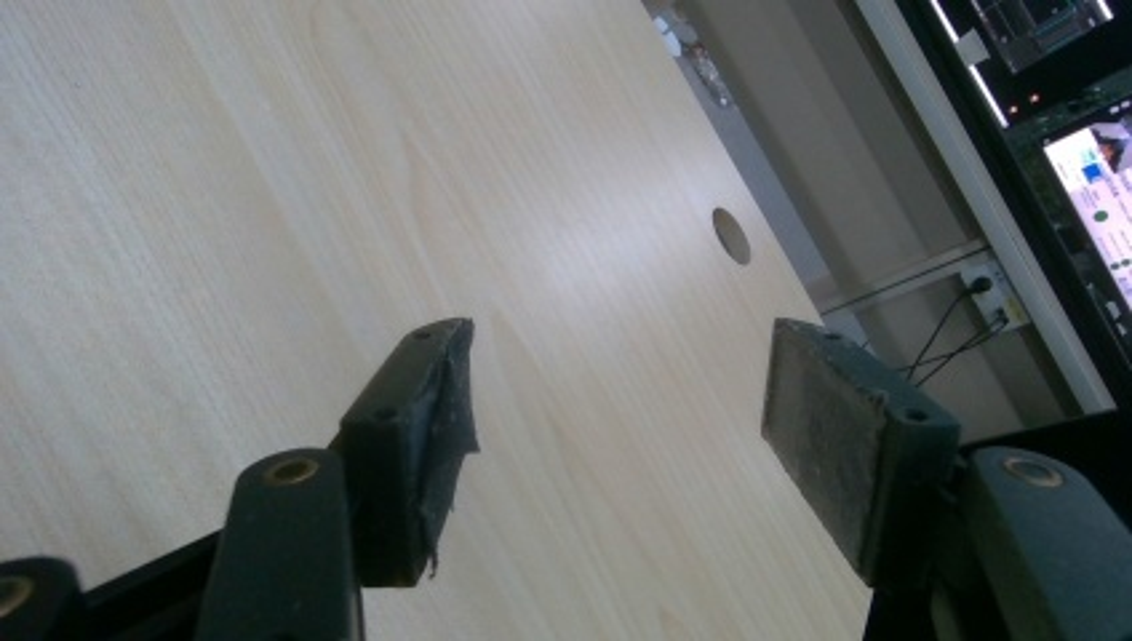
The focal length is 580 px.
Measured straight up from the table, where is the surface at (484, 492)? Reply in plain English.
It's 0 mm up.
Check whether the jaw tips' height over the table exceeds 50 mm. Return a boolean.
true
